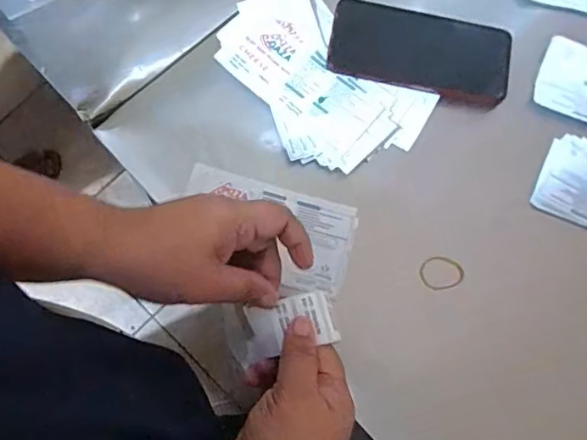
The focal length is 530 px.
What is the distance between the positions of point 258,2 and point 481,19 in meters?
0.213

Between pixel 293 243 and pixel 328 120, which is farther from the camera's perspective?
pixel 328 120

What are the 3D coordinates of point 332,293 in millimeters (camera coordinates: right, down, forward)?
(33, 64, 456)

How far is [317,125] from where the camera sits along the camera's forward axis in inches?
19.14

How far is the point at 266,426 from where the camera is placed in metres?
0.300

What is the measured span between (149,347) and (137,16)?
0.343 m

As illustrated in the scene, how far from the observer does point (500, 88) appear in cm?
50.8

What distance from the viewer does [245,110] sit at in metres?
0.485

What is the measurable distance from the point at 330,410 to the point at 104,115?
336 mm

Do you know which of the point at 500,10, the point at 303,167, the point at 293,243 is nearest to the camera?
the point at 293,243

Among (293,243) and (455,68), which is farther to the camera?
(455,68)

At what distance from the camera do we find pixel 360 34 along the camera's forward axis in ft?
1.677

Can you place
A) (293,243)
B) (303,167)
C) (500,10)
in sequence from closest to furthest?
(293,243) → (303,167) → (500,10)

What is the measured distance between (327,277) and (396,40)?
0.232m

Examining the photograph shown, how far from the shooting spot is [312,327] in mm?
344

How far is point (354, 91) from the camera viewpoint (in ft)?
1.635

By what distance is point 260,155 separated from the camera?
0.479 meters

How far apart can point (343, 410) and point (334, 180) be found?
219 millimetres

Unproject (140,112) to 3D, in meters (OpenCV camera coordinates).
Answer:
(-0.143, -0.099, 0.489)

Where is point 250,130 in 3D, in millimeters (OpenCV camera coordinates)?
(-40, -81, 482)

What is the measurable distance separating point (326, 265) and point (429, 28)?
0.247 meters

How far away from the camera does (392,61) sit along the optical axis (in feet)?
1.656

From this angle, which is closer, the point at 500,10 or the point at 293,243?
the point at 293,243
